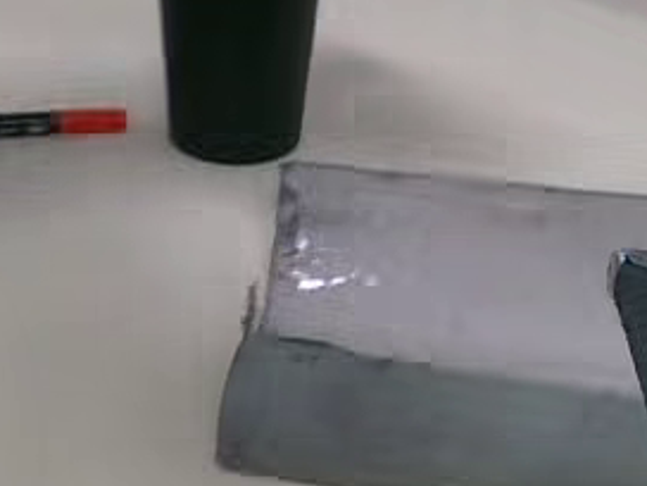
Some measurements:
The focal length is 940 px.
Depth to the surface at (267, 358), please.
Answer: 0.234m
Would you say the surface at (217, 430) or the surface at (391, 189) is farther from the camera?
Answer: the surface at (391, 189)
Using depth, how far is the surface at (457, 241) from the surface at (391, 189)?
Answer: 0.027m
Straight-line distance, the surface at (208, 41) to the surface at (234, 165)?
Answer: 0.056m
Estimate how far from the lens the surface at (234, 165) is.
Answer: 0.400m
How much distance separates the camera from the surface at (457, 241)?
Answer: 0.310m
